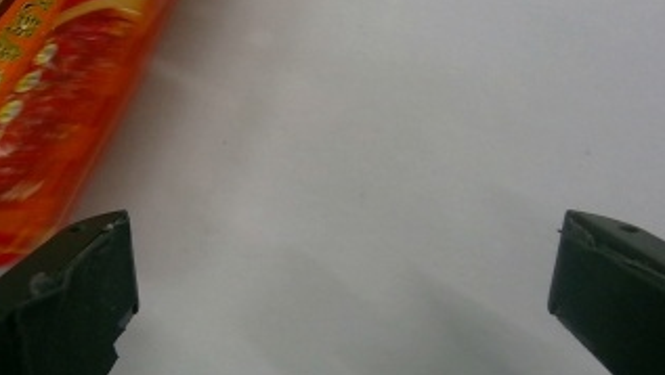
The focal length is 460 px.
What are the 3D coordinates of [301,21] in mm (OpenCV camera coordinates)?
(-13, -64, 179)

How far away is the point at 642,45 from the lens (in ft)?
0.585

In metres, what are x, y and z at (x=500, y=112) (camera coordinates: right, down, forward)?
(0.058, -0.026, 0.163)

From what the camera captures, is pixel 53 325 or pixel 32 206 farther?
pixel 32 206

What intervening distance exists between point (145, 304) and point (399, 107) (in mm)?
105

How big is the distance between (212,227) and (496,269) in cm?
8.7

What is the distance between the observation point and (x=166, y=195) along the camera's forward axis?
14.5 centimetres

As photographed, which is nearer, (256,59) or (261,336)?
(261,336)

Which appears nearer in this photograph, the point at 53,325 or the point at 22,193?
the point at 53,325

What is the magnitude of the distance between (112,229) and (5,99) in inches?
3.46

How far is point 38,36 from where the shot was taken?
0.142 m

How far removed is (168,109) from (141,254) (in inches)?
2.11

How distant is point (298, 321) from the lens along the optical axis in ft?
0.425

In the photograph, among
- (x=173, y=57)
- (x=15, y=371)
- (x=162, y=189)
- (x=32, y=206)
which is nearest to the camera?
(x=15, y=371)

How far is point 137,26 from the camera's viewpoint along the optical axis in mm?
146

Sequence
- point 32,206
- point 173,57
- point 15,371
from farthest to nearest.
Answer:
point 173,57 > point 32,206 > point 15,371

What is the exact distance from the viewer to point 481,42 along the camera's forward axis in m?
0.176

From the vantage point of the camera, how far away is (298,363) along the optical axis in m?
0.124

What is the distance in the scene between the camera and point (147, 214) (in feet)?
0.467

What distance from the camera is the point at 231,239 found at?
0.139 metres

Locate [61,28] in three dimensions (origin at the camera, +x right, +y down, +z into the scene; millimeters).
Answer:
(-88, -52, 144)

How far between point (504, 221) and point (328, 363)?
0.070 m

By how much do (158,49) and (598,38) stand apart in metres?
0.167
